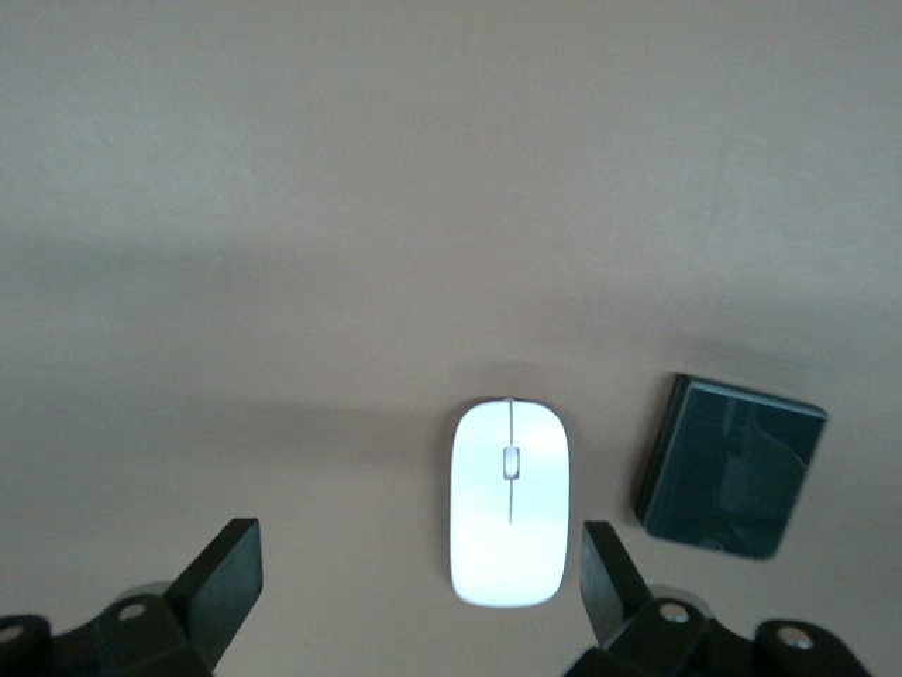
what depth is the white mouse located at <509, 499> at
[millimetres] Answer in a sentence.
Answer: The camera depth at the white mouse located at <509, 499> is 261 mm.
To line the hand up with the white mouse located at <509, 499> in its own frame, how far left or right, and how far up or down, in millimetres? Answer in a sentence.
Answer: The in-plane displacement from the gripper axis to the white mouse located at <509, 499> amounts to 36 mm to the right and 20 mm down.
